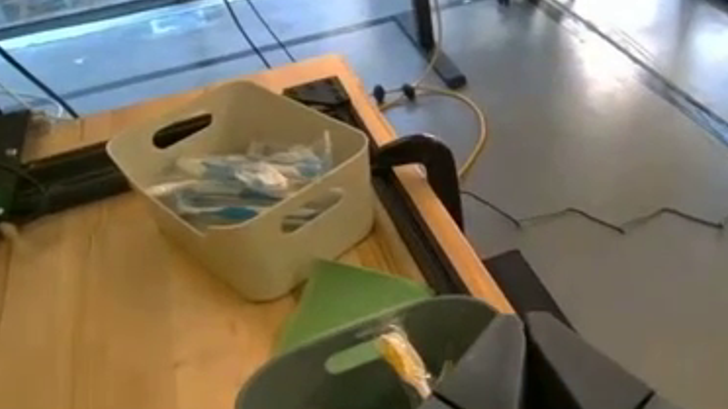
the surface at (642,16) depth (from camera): 2.72 m
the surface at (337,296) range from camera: 0.46 m
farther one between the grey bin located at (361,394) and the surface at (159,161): the surface at (159,161)
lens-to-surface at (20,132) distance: 0.72 m
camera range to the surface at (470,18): 2.97 m
